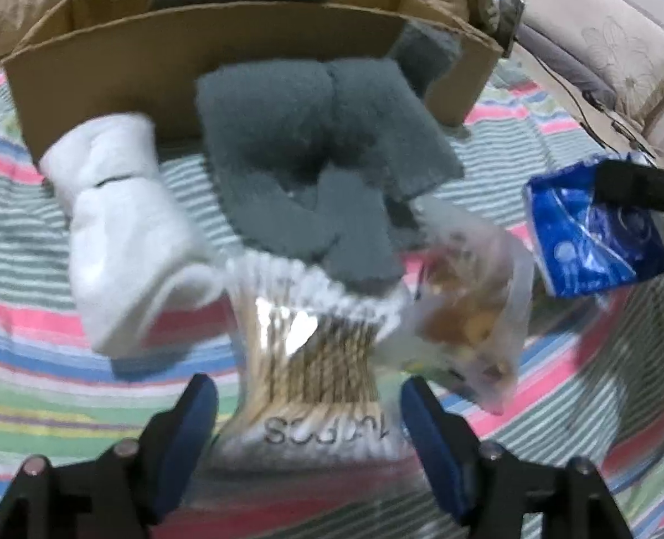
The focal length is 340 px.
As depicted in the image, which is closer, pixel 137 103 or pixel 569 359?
pixel 137 103

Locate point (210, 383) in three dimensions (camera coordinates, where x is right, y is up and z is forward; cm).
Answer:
(-3.7, -3.5, 9.6)

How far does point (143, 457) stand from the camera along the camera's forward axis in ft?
0.204

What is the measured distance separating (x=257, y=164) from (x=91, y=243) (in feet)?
0.216

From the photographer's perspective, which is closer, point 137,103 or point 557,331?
point 137,103

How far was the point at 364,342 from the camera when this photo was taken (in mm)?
103

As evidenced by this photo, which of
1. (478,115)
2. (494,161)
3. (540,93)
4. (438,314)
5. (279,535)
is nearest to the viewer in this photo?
(279,535)

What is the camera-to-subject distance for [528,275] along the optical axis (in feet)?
0.390

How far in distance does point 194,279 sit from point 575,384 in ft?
0.549

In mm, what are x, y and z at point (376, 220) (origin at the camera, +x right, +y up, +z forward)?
(18, 19, 131)

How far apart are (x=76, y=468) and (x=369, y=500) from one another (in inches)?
3.82

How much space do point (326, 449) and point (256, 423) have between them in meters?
0.022

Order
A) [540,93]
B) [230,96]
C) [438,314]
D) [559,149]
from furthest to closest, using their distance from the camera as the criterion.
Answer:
[540,93], [559,149], [438,314], [230,96]

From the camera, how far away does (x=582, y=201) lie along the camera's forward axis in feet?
0.387

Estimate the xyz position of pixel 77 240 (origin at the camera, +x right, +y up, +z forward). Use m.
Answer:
(-0.079, 0.011, 0.084)

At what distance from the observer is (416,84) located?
5.32 inches

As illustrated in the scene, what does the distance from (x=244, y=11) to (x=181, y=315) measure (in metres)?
0.117

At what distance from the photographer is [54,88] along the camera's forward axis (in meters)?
0.083

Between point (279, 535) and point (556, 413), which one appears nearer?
point (279, 535)

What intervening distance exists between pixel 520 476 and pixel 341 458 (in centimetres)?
5.3

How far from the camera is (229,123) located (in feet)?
0.362

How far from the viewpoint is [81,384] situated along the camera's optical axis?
8.7 centimetres

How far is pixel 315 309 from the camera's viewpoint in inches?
3.94
